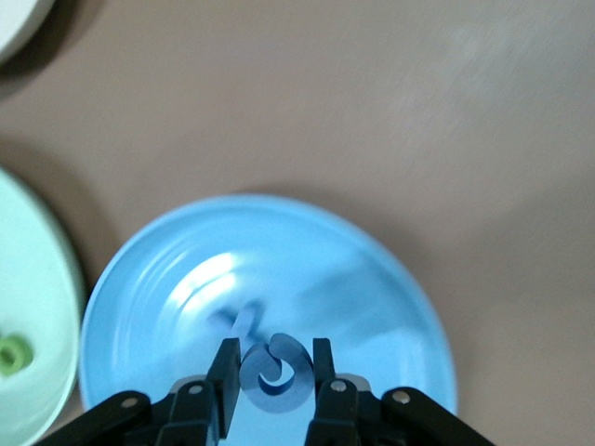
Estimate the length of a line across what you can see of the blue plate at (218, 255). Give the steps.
Real span ≈ 18.3 cm
Edges: (90, 300), (429, 304)
Apparent span = √((429 − 90)² + (304 − 300)²) = 339 px
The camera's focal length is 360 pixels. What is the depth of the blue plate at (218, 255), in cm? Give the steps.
Distance = focal length × real span / apparent span = 360 × 18.3 / 339 = 19.4 cm
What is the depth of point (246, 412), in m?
0.214
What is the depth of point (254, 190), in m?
0.206
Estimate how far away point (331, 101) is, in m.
0.193
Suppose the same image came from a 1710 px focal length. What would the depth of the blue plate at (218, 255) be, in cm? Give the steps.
Distance = focal length × real span / apparent span = 1710 × 18.3 / 339 = 92.3 cm
